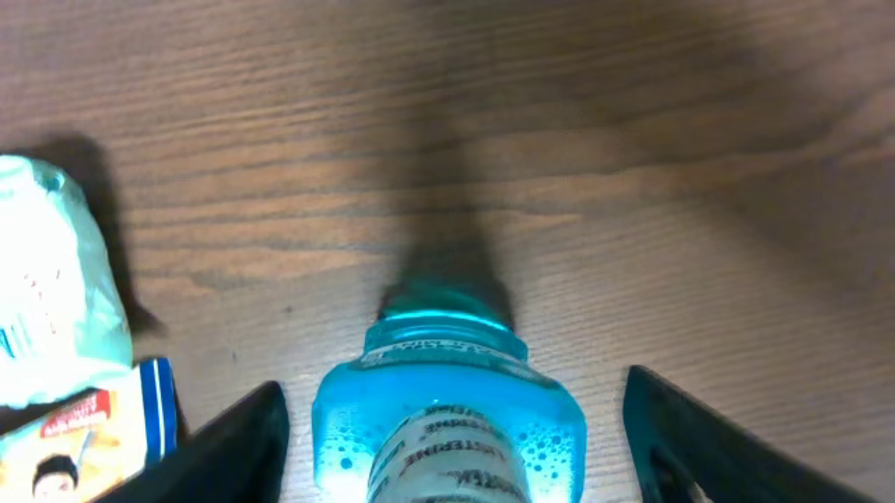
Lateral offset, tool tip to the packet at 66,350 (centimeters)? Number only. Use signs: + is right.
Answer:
-17.1
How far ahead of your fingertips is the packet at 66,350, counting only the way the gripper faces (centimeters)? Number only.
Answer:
9.3
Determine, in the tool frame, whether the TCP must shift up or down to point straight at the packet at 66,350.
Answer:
down
